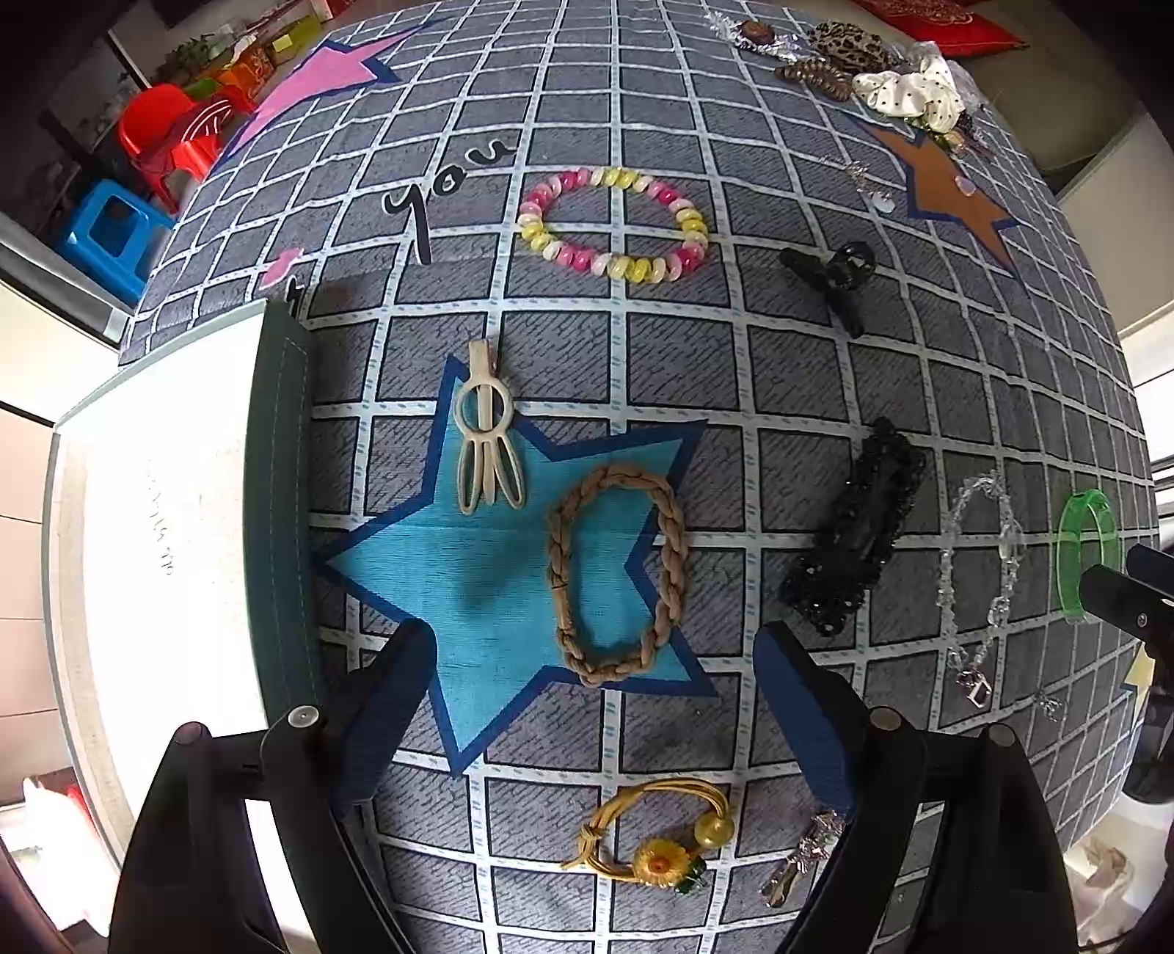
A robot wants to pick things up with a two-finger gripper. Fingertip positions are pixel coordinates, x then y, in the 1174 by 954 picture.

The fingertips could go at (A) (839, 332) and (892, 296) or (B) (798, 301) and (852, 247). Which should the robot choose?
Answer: B

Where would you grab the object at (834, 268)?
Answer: [[791, 236], [868, 313]]

